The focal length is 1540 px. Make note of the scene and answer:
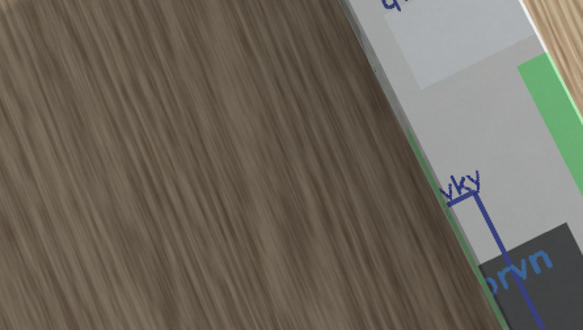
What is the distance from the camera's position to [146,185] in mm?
422

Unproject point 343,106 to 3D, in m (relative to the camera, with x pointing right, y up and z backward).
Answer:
(0.014, 0.016, -0.419)

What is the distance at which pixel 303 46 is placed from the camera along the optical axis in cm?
42.2

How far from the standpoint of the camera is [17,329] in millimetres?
421

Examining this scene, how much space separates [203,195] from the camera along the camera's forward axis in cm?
42.0

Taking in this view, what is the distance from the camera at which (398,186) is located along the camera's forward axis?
16.35 inches

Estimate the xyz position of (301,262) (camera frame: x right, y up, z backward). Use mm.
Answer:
(3, -26, -416)

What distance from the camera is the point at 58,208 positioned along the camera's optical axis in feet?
1.391

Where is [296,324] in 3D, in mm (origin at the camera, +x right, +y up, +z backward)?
(1, -43, -414)

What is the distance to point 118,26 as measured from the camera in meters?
0.428

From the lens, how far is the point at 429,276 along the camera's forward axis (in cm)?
41.2

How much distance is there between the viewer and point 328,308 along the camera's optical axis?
41.3cm
